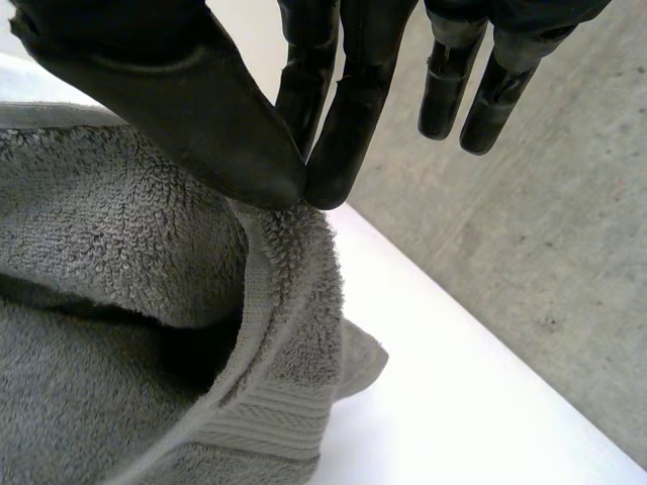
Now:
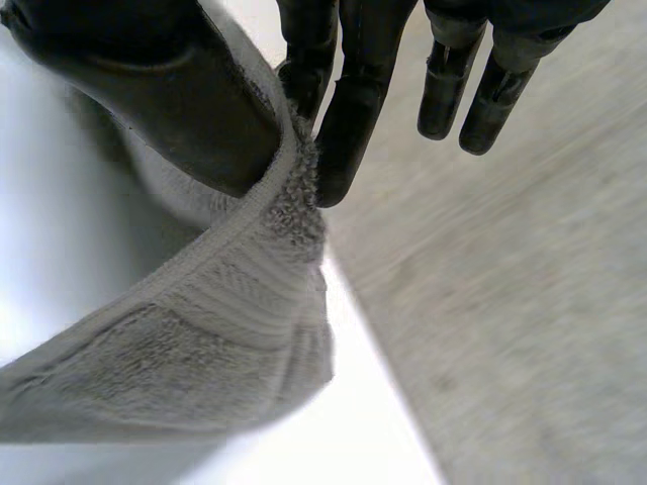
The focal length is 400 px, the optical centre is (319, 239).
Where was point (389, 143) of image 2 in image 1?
[409, 124]
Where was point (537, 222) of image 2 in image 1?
[582, 141]
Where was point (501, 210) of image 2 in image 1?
[542, 143]
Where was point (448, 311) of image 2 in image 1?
[526, 257]
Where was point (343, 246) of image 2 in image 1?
[402, 233]
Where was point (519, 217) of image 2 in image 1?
[562, 143]
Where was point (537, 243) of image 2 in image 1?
[590, 160]
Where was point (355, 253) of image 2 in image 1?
[416, 235]
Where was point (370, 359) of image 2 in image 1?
[469, 327]
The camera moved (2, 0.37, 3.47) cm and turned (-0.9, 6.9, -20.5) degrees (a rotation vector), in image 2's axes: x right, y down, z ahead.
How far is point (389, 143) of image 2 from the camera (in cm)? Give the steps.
Same point in image 1: (409, 124)
Lens distortion: small
Without the rotation = (409, 124) rotated by (0.9, -6.9, 20.5) degrees = (395, 150)
Shift in y = 150 − 143 = 7 px, too small to triangulate
Estimated depth ≈ 75.7 cm
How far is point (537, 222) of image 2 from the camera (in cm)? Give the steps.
Same point in image 1: (582, 141)
Lens distortion: small
Without the rotation = (582, 141) rotated by (0.9, -6.9, 20.5) degrees = (536, 225)
Shift in y = 225 − 222 = 3 px, too small to triangulate
Estimated depth ≈ 59.3 cm
